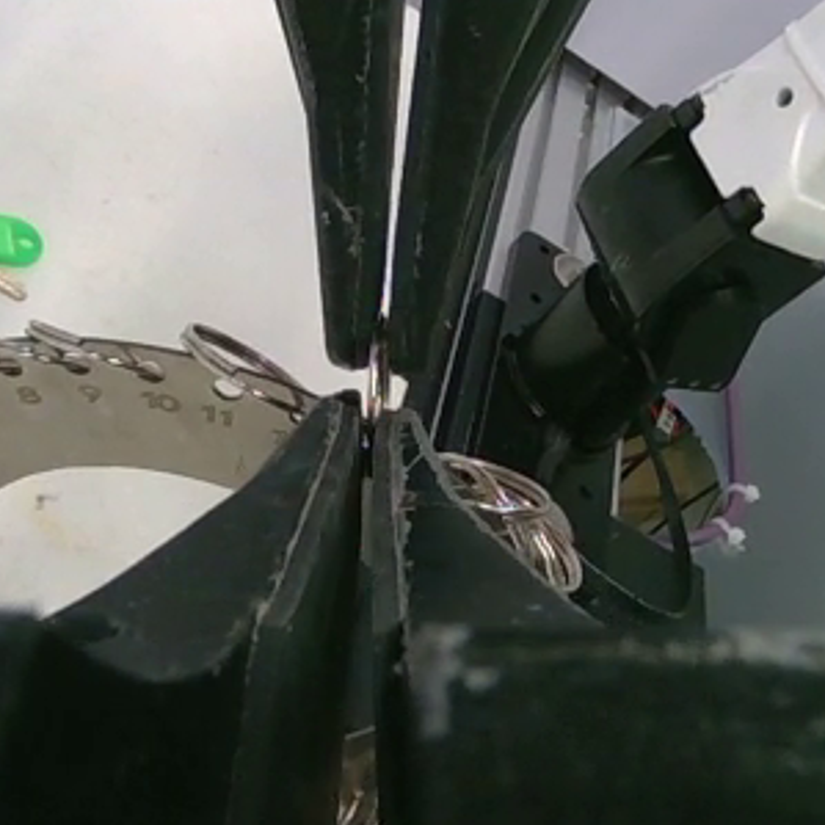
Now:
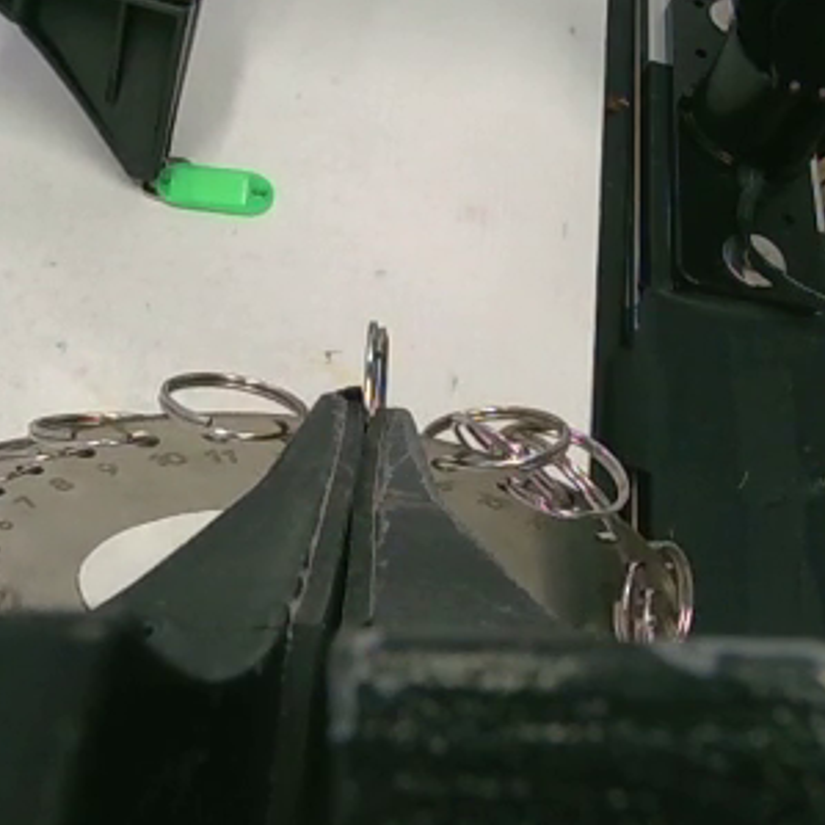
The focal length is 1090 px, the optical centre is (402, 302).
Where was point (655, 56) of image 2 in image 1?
[489, 287]
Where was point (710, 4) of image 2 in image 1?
[555, 254]
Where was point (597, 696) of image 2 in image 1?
on the gripper
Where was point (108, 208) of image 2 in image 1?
out of view
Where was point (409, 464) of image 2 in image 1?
on the gripper
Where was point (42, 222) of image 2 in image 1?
out of view
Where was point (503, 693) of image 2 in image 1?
on the gripper
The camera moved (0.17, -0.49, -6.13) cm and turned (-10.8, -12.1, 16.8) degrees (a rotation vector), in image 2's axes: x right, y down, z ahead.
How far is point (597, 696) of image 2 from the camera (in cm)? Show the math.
In image 1: it moves with the camera, so can't triangulate
Estimated depth ≈ 3.3 cm
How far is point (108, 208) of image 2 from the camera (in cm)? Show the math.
In image 1: out of view, so can't triangulate
Estimated depth ≈ 44.8 cm
